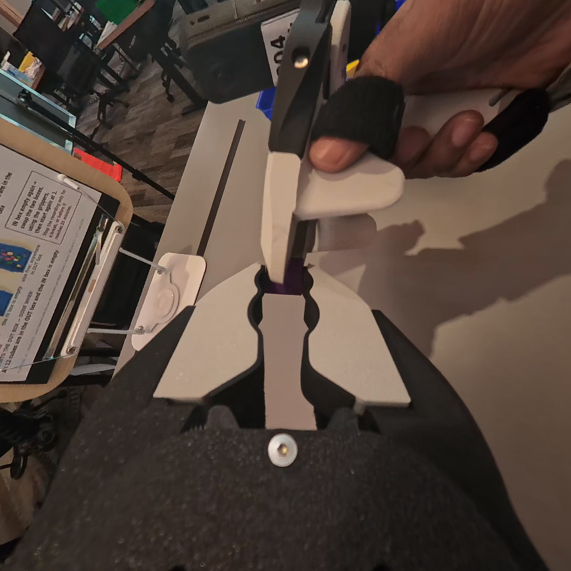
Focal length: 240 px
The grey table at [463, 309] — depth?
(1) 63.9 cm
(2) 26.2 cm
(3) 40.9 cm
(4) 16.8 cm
(2)
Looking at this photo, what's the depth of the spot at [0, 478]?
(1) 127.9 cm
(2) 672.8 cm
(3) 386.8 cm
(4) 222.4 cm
(4)
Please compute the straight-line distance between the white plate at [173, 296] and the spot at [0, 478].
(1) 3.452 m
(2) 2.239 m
(1)
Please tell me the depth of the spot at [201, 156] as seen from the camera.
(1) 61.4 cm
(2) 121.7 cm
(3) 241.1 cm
(1)
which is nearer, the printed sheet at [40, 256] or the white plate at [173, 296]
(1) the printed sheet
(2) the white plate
(1)
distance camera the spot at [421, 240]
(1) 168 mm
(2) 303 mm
(2)
